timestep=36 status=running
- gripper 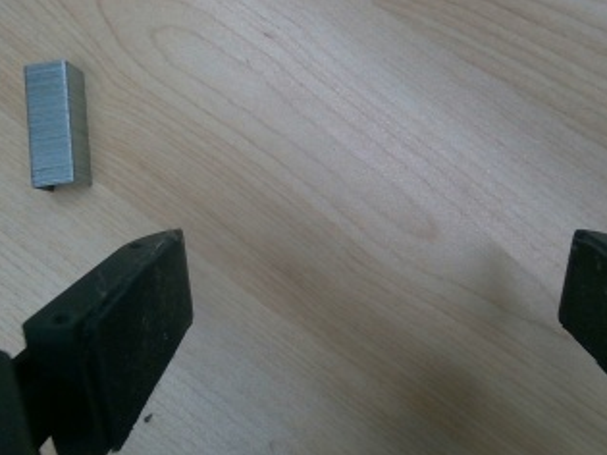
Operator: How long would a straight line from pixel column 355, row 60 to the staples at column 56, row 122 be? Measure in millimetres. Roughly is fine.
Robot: 87
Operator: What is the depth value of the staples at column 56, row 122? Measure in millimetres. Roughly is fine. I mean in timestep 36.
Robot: 125
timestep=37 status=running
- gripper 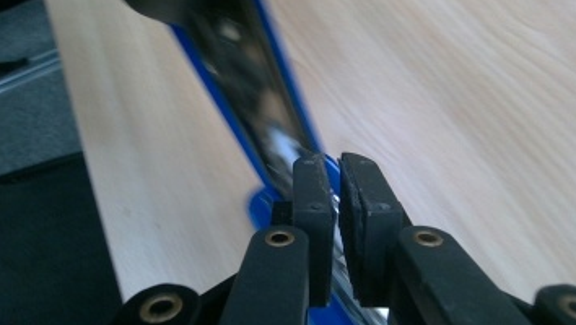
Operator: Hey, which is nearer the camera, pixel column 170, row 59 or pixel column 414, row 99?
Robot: pixel column 414, row 99
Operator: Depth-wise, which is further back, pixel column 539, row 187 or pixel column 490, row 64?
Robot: pixel column 490, row 64
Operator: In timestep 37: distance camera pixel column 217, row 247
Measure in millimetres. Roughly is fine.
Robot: 169
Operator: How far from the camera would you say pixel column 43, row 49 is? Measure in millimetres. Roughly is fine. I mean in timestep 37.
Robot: 1131
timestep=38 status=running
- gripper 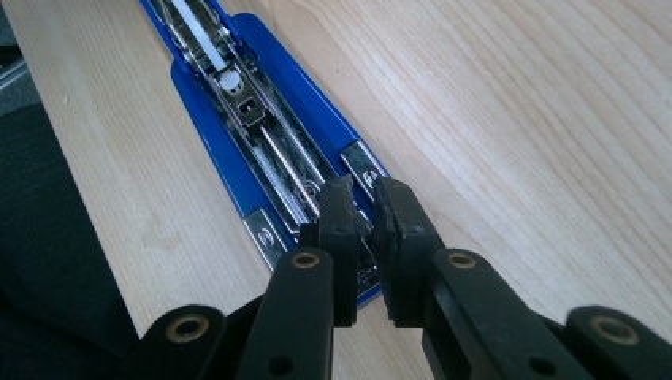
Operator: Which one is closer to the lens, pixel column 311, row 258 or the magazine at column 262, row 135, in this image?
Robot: pixel column 311, row 258
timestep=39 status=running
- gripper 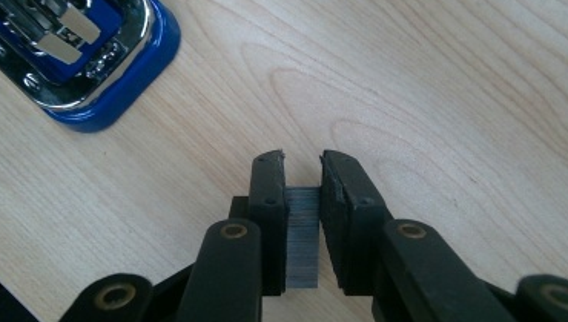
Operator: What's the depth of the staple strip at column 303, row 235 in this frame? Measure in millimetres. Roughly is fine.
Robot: 93
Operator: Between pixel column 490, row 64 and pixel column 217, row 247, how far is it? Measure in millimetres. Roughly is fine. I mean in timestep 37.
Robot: 175
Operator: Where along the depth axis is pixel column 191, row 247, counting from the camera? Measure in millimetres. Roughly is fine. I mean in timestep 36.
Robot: 124
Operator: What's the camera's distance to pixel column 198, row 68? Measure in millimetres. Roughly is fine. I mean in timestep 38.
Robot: 128
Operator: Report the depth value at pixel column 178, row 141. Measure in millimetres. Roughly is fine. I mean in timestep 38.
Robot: 157
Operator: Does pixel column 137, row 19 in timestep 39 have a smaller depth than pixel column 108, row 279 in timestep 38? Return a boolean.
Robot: True
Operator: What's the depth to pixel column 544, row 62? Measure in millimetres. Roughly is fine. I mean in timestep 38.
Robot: 139
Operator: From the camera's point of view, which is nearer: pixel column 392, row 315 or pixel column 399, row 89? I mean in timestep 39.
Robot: pixel column 392, row 315
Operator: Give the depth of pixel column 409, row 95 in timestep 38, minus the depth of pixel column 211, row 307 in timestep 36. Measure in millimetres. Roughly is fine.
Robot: 22
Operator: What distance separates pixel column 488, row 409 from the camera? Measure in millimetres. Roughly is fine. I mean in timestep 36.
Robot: 110
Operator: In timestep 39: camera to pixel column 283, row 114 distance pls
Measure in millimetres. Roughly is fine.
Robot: 124
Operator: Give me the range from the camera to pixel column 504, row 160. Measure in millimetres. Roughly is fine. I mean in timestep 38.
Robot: 133
